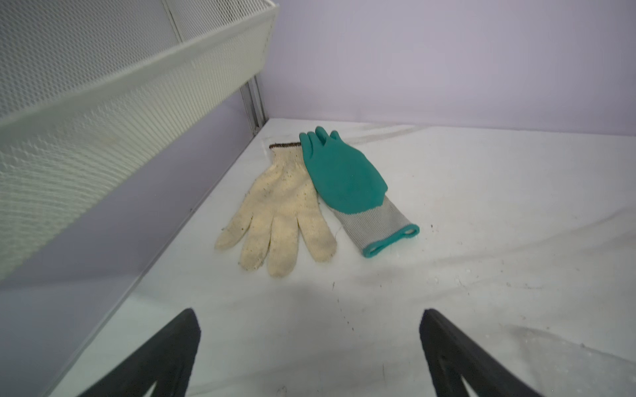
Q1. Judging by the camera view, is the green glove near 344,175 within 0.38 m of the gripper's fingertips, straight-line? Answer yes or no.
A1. Yes.

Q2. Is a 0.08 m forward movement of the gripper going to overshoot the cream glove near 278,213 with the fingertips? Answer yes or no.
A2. No.

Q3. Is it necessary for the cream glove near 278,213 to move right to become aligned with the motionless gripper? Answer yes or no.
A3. Yes.

